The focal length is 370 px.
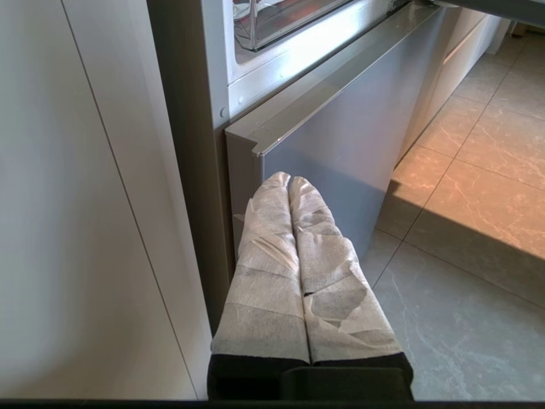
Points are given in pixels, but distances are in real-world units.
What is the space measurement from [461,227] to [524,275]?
24.1 centimetres

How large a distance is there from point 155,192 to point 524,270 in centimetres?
129.6

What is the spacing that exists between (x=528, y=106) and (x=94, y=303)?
2.244 m

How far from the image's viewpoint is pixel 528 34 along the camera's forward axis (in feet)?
8.435

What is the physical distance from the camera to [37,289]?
1.012ft

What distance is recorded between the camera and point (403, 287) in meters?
1.189

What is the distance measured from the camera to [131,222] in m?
0.366

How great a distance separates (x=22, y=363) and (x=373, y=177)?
2.289 ft

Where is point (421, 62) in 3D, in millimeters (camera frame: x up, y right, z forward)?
(283, 293, 760)

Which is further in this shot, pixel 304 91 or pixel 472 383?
pixel 472 383

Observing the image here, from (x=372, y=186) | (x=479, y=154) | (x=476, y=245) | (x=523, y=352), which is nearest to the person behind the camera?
(x=372, y=186)

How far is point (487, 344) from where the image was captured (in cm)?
106.5

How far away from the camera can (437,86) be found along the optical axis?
146.3 cm

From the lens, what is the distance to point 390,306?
3.733 feet

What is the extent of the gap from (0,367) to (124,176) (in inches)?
7.85

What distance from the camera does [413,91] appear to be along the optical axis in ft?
2.629

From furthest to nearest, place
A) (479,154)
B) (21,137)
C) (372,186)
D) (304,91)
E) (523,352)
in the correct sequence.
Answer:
(479,154) > (523,352) > (372,186) > (304,91) > (21,137)

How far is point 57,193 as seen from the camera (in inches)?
11.12

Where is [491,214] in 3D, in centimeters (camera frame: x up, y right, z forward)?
(-3.7, 80.7, 142.4)

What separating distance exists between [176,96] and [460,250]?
1.209m

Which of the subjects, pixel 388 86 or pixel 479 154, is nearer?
pixel 388 86

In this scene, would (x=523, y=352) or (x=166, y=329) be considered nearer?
(x=166, y=329)

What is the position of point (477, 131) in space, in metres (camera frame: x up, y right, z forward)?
(0.342, 0.952, 1.799)
